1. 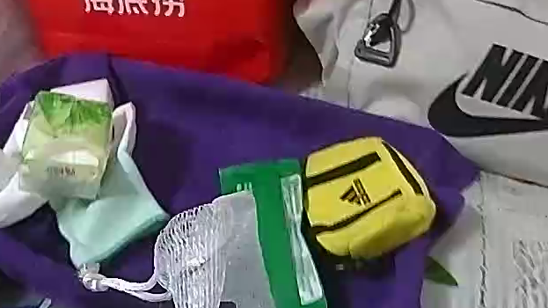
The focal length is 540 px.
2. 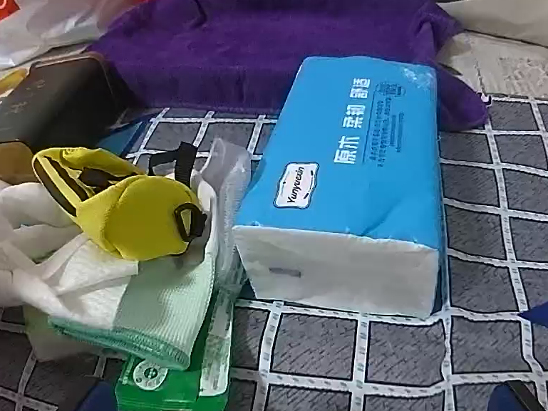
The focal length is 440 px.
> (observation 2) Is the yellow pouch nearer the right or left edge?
left
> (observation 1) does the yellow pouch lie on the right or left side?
right
